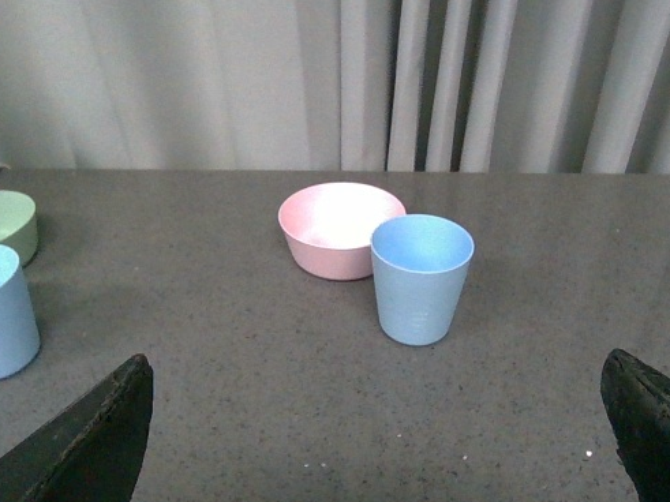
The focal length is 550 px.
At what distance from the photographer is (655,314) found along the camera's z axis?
0.454 m

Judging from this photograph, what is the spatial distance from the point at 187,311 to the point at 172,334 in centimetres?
2.9

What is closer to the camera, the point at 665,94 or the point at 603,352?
the point at 603,352

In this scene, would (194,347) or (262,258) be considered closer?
(194,347)

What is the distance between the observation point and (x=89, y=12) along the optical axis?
1.939 ft

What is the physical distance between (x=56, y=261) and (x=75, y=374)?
0.166 metres

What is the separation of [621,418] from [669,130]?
2.225 ft

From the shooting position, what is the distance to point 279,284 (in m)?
0.492

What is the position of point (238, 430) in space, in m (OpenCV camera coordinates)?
(-0.065, 0.120, 0.363)

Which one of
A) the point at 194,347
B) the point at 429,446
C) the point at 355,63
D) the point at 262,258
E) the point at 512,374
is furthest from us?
the point at 355,63

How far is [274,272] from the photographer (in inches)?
19.92

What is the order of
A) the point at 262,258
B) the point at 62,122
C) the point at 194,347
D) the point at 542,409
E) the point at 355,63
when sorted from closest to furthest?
the point at 542,409 < the point at 194,347 < the point at 262,258 < the point at 355,63 < the point at 62,122

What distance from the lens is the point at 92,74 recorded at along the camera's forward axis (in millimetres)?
639

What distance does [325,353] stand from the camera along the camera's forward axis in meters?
0.419

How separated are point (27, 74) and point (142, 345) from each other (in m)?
0.429

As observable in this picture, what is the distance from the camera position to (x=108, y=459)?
8.1cm

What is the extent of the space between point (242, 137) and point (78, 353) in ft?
1.155

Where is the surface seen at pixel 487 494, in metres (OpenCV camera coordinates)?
(0.091, 0.145, 0.324)

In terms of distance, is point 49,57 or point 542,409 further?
point 49,57

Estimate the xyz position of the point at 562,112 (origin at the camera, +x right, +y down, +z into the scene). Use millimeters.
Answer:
(270, -164, 641)

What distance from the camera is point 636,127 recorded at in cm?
63.6

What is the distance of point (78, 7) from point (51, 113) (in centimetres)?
15.2

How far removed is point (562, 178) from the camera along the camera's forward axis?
659 millimetres
